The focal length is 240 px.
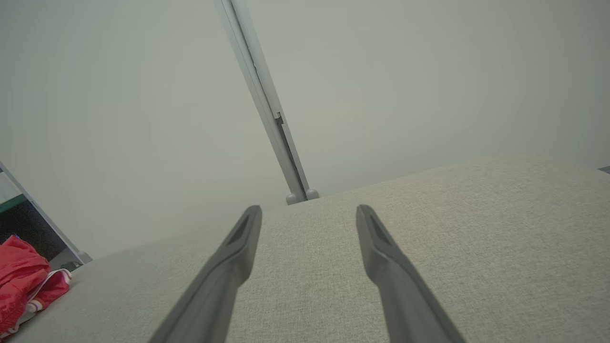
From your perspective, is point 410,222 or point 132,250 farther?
point 132,250

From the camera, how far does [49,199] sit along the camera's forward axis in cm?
86.7

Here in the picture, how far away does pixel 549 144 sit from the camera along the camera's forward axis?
2.161 ft

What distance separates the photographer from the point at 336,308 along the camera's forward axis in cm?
22.4

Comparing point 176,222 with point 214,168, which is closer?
point 214,168

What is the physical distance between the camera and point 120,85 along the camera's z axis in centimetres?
66.6

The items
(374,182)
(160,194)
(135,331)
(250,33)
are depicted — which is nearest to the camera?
(135,331)

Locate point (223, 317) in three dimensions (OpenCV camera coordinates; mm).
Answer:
(-23, 36, 66)

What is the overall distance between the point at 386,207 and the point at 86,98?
902mm

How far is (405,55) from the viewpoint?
1.928 ft

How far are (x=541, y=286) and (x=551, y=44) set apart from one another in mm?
708

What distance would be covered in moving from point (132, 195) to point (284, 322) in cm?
86.2

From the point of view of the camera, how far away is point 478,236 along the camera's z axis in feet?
0.813

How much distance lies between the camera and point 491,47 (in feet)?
1.848

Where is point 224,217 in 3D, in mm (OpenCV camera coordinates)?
(-295, 98, 863)

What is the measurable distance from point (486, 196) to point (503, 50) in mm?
516

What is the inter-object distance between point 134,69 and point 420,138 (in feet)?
2.739

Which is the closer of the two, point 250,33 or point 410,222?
point 410,222

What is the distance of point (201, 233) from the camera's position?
482 millimetres

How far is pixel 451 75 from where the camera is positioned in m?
0.601

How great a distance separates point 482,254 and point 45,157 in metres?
1.226

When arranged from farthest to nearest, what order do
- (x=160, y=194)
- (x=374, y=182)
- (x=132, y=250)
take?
1. (x=160, y=194)
2. (x=374, y=182)
3. (x=132, y=250)

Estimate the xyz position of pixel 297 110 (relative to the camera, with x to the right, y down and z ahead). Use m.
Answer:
(-0.021, -0.230, 0.672)
